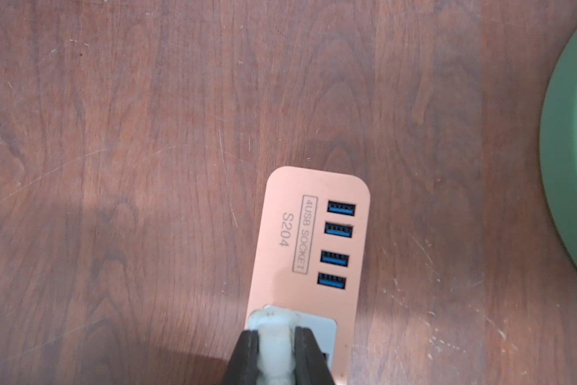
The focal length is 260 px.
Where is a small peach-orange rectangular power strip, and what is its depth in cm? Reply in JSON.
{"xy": [293, 248], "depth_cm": 15.7}
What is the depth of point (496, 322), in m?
0.140
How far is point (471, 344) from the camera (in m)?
0.141
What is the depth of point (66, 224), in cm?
17.6
